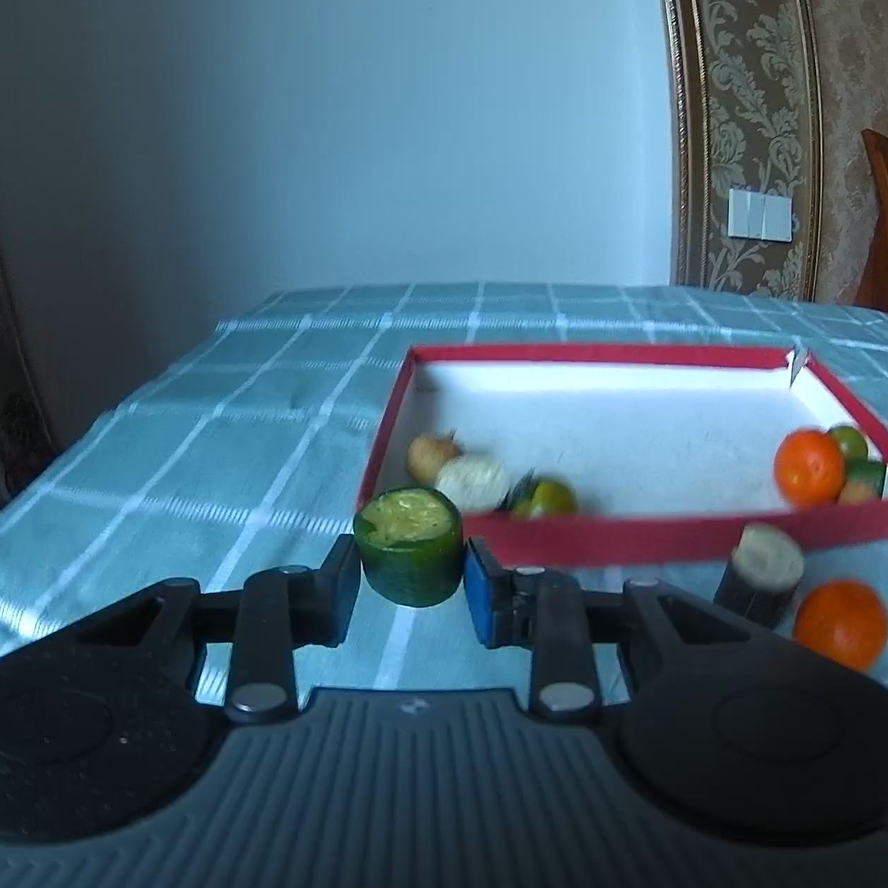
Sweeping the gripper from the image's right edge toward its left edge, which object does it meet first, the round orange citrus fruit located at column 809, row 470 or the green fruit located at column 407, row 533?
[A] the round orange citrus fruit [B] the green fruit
A
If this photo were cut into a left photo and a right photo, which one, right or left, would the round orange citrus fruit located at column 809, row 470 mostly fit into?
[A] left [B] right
B
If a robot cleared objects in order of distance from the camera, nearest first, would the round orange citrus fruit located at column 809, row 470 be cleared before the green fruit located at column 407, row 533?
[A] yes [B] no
B
